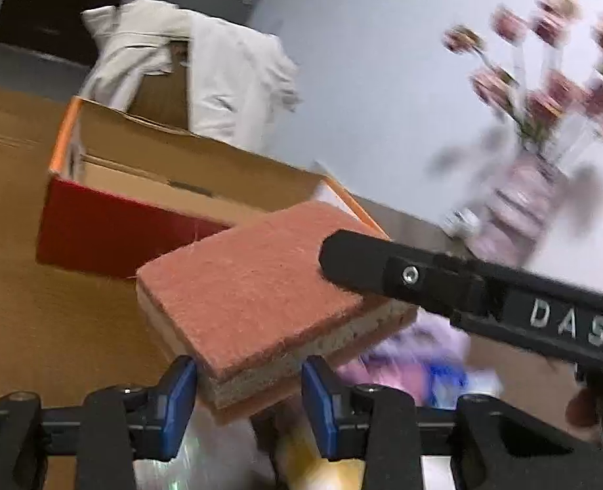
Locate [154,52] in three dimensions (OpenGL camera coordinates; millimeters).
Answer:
(-361, 487, -1125)

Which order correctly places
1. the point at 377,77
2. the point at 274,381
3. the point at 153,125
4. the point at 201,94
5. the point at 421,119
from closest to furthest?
the point at 274,381 < the point at 153,125 < the point at 201,94 < the point at 421,119 < the point at 377,77

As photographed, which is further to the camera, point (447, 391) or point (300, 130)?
point (300, 130)

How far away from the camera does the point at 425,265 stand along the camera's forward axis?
0.430ft

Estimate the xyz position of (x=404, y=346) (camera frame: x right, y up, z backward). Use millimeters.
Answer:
(79, -76, -361)

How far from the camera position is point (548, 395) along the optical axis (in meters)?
0.523

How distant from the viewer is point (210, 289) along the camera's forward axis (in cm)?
16.0

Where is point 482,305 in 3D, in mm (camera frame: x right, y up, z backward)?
(47, -15, -120)

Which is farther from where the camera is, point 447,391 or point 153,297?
point 447,391

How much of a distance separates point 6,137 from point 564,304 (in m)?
0.550

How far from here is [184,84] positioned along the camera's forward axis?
119.3 centimetres

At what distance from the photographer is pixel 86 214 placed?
1.018 feet

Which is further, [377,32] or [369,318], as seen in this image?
[377,32]

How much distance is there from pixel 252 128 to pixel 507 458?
123.8cm

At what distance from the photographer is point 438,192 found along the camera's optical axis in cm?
124.9

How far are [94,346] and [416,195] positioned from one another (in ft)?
3.771

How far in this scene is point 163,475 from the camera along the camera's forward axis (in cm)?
18.9

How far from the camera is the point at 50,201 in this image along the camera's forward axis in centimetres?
29.7

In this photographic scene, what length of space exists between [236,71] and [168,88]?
183 mm

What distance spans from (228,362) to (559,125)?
0.857 m

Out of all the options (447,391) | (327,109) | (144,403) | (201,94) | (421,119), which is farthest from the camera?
(327,109)

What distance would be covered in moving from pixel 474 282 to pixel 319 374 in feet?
0.150

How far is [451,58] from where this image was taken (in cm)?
129.1
